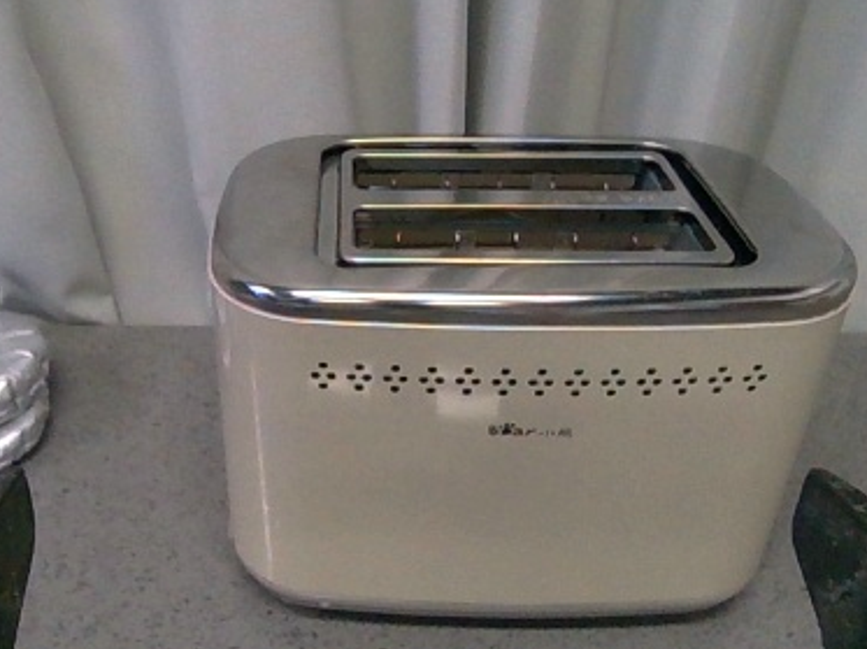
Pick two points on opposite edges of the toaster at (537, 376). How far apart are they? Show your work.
Real span ≈ 23.0 cm
Edges: (219, 376), (819, 376)
Span in the image = 819 − 219 = 600 px
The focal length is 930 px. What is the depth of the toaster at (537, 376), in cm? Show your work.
Distance = focal length × real span ÷ span in the image = 930 × 23.0 ÷ 600 = 35.6 cm
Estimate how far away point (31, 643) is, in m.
0.414
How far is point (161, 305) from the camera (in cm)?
65.4
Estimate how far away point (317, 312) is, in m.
0.331
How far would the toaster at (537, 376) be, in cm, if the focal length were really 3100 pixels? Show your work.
Distance = focal length × real span ÷ span in the image = 3100 × 23.0 ÷ 600 = 118.8 cm
